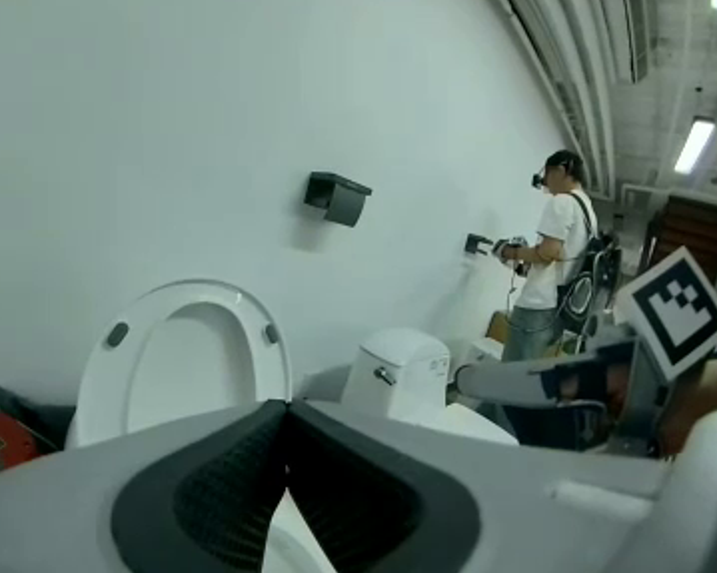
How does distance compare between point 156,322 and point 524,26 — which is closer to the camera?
point 156,322

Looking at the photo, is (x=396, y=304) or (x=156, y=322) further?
(x=396, y=304)

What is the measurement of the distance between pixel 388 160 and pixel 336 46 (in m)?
0.446

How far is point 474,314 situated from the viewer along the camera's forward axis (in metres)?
2.162

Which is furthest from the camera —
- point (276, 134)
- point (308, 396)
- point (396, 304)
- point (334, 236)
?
point (396, 304)

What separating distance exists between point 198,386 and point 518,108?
243.9 centimetres

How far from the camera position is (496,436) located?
98.6 cm

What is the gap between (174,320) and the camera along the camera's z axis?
0.413 metres

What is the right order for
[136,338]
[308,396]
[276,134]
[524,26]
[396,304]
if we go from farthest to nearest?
[524,26] > [396,304] > [308,396] > [276,134] > [136,338]

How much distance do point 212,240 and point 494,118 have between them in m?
1.752

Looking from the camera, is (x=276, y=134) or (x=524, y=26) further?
(x=524, y=26)

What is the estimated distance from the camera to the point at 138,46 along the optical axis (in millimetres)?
429

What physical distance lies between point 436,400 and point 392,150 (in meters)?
0.976

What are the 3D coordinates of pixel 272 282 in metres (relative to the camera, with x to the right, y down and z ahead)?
(-0.261, -0.010, 0.898)

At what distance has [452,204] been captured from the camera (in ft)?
4.961

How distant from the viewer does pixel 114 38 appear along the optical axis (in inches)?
15.16

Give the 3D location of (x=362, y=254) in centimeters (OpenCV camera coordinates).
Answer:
(1.7, -12.0, 114.5)

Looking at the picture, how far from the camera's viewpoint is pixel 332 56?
31.04 inches

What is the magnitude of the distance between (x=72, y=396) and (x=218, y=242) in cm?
58.6

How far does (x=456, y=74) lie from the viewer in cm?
126.4

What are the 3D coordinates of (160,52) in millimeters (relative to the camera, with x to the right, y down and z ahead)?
(-426, -537, 468)

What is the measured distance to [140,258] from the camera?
0.598 meters

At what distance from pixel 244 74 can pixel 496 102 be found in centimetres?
160.2
